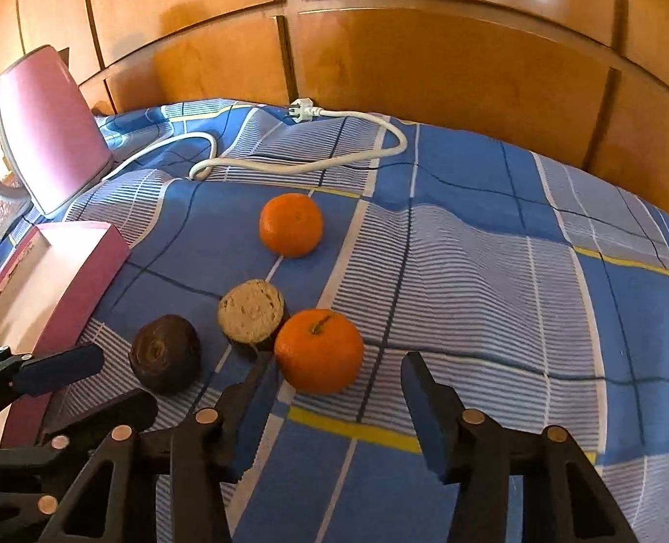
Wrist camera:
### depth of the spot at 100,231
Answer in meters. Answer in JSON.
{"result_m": 0.174}

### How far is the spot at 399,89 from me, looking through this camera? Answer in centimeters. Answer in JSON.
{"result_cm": 28.6}

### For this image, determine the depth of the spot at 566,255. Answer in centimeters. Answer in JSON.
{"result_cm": 16.9}

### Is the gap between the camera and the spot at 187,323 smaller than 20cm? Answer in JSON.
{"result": true}

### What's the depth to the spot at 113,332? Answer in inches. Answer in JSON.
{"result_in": 6.0}

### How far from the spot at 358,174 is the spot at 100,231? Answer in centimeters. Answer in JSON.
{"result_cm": 21.1}

